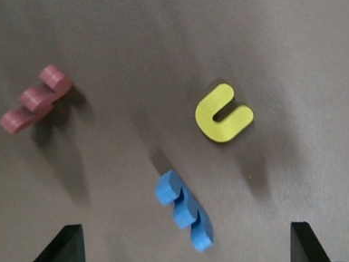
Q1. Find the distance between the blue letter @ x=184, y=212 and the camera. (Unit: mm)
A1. Roughly 158 millimeters

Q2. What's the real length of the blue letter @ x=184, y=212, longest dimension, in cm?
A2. Roughly 3.9 centimeters

